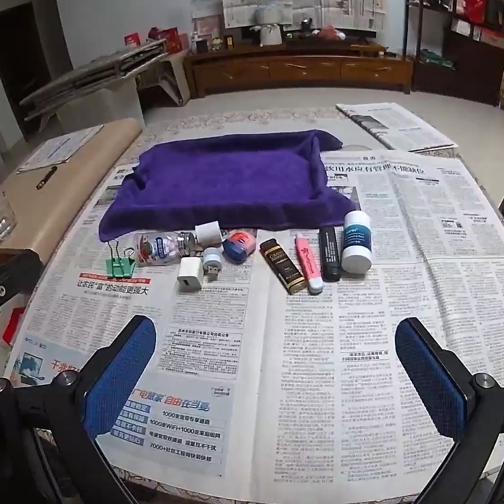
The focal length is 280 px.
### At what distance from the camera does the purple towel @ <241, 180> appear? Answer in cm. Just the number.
47

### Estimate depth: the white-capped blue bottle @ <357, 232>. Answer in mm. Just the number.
326

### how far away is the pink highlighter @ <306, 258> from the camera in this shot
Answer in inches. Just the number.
13

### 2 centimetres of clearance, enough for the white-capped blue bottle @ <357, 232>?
Nope

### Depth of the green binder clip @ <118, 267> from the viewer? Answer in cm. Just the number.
35

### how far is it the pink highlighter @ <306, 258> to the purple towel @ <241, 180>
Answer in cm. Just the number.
20

